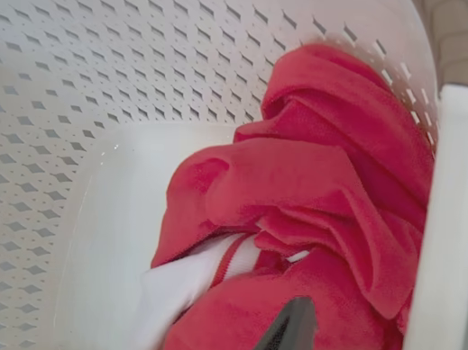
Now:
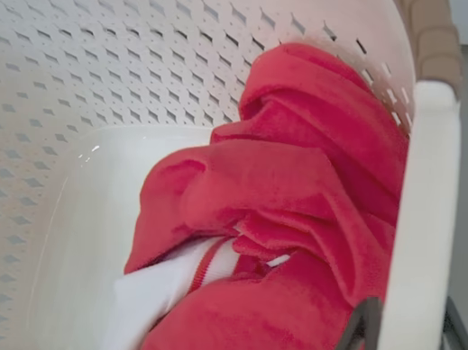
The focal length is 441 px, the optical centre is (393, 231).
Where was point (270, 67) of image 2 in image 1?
moved
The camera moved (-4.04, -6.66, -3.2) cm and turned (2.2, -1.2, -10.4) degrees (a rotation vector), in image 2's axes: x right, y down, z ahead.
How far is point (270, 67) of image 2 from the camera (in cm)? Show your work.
In image 1: it moved, so can't triangulate
Depth ≈ 14.9 cm
